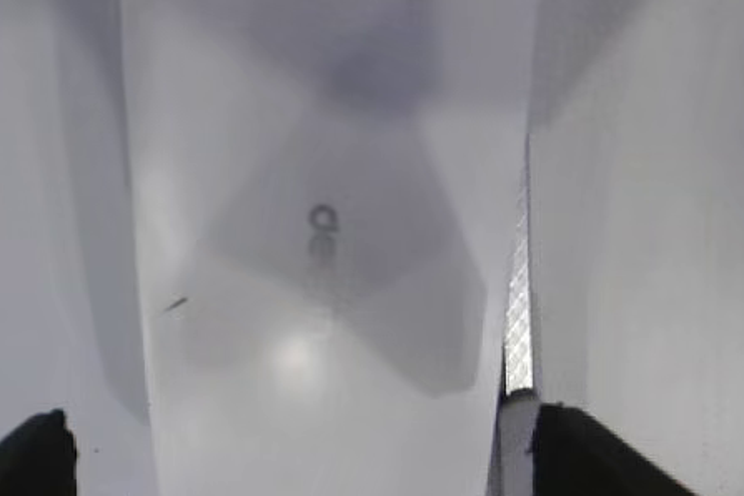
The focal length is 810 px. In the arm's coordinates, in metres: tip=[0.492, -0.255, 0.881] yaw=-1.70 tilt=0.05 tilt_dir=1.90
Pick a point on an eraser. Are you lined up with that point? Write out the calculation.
Eraser: pixel (320, 288)
Where the gripper would land: (301, 380)
Offset right in the image ~ 0.004 m
Offset up in the image ~ 0.018 m
Image right, in the arm's axes = (cos(yaw), sin(yaw)) = (cos(-1.70), sin(-1.70)) = (-0.129, -0.992)
Image up, in the arm's axes = (-sin(yaw), cos(yaw)) = (0.992, -0.129)
Move = offset right * image right + offset up * image up = 0.004 * (-0.129, -0.992) + 0.018 * (0.992, -0.129) = (0.017, -0.006) m
Target = tip + move = (0.492, -0.255) + (0.017, -0.006) = (0.509, -0.261) m
Length of the move = sqrt(0.017**2 + (-0.006)**2) = 0.018 m
Lined up (within 0.02 m)? 0.018 < 0.02, so yes
